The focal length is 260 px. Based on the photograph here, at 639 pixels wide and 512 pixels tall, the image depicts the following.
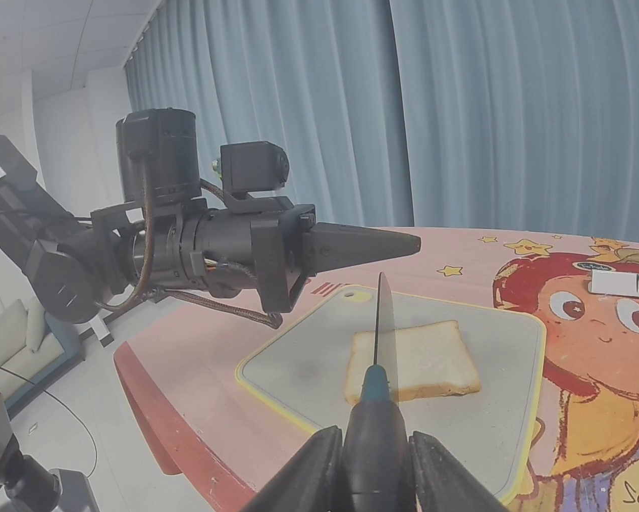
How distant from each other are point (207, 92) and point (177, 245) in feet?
6.60

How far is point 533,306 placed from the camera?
217mm

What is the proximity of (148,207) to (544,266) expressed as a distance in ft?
1.45

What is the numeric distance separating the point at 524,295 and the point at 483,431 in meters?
0.19

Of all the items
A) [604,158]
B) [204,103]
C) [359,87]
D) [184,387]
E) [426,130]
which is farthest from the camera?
[204,103]

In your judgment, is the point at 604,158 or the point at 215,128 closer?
the point at 604,158

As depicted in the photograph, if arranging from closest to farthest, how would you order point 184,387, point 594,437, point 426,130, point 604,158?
1. point 594,437
2. point 184,387
3. point 604,158
4. point 426,130

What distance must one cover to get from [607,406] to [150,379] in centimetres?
44.2

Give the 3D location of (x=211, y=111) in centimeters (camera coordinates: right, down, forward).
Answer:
(-76.7, -99.4, 171.8)

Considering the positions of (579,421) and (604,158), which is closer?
(579,421)

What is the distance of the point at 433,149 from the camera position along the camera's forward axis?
3.061 ft

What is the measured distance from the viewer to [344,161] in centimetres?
122.3

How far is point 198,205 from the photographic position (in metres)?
0.18

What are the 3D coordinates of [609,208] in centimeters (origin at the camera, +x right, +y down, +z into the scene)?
(95.7, -21.6, 55.8)

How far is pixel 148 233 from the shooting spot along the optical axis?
157 mm

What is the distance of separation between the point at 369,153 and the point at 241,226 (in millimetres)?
1073

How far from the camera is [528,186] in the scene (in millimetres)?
747

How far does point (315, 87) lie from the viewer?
1.17m

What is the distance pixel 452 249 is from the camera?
0.41 m

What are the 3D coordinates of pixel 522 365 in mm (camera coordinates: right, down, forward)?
(155, 82, 152)

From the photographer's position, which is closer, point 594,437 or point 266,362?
point 594,437

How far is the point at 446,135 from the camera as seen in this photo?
887 millimetres

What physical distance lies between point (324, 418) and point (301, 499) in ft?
0.44
